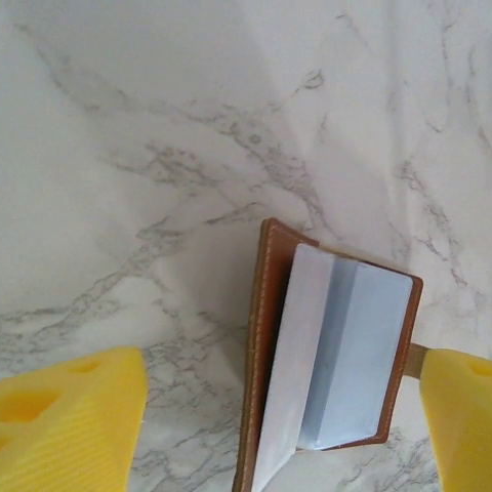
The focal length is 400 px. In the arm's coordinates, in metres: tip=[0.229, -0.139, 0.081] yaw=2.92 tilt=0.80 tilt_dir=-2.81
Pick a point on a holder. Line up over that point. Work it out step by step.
Holder: pixel (260, 338)
Spot straight below the gripper: (156, 303)
Offset right in the image ≈ 0.019 m
Offset up in the image ≈ -0.007 m
Image right, in the arm's axes = (cos(yaw), sin(yaw)) = (cos(2.92), sin(2.92)) = (-0.976, 0.220)
Image up, in the arm's axes = (-sin(yaw), cos(yaw)) = (-0.220, -0.976)
Move = offset right × image right + offset up × image up = 0.019 × (-0.976, 0.220) + (-0.007) × (-0.220, -0.976) = (-0.017, 0.011) m
Target = tip + move = (0.229, -0.139) + (-0.017, 0.011) = (0.212, -0.128) m
Distance to move = √((-0.017)² + 0.011²) = 0.02025 m
Lined up to begin with (within 0.02 m)? 0.02025 ≥ 0.02, so no
